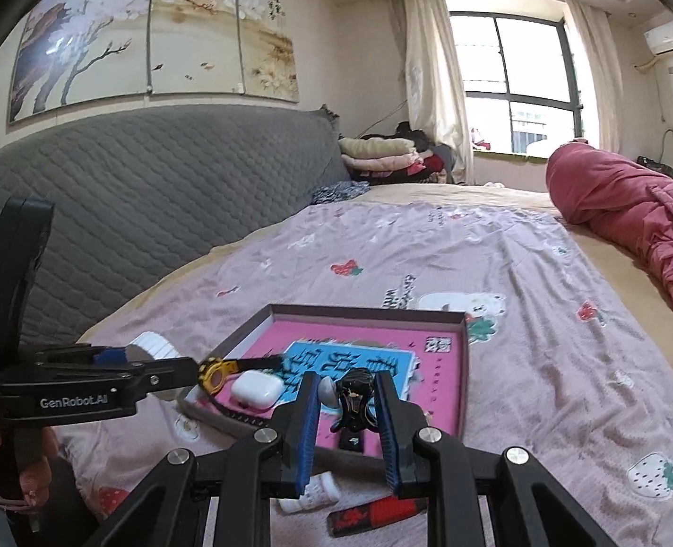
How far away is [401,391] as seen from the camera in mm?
277

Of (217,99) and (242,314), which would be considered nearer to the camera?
(242,314)

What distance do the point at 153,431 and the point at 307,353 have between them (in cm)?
22.4

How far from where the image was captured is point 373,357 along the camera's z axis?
337 millimetres

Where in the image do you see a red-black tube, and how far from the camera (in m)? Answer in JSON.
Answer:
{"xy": [375, 513], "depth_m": 0.158}

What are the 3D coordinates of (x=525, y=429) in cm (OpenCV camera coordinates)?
(18.0, 14.4, 20.2)

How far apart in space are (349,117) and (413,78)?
29.05 inches

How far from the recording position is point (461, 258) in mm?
579

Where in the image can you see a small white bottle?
(312, 491)

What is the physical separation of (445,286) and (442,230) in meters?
0.290

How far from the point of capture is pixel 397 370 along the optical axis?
309mm

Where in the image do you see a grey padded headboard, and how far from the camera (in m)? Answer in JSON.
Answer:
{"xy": [139, 201], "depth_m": 0.686}

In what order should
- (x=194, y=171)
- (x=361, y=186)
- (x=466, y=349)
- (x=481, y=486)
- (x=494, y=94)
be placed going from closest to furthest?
(x=481, y=486)
(x=466, y=349)
(x=194, y=171)
(x=361, y=186)
(x=494, y=94)

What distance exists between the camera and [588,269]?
44.3 cm

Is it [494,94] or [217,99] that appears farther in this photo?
[494,94]

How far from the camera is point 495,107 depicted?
8.645 feet

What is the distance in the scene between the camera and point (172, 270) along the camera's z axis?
78.3 centimetres

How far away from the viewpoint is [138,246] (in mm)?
683

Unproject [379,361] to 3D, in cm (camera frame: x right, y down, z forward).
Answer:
(5.1, 10.3, 32.9)

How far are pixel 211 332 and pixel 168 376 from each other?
1.081 ft
